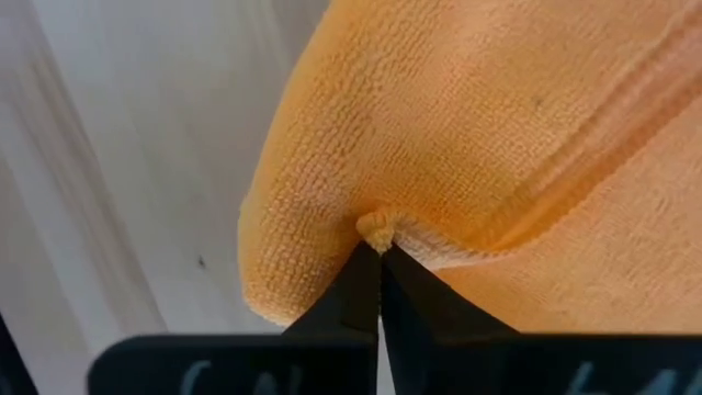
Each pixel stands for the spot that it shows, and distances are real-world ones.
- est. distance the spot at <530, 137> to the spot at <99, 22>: 16.2 cm
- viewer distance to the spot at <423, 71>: 9.9 cm
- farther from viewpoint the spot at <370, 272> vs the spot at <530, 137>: the spot at <530, 137>
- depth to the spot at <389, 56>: 9.6 cm
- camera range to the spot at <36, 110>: 15.0 cm
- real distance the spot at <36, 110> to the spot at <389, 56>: 15.5 cm
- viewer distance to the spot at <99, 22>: 13.6 cm
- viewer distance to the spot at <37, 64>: 14.5 cm
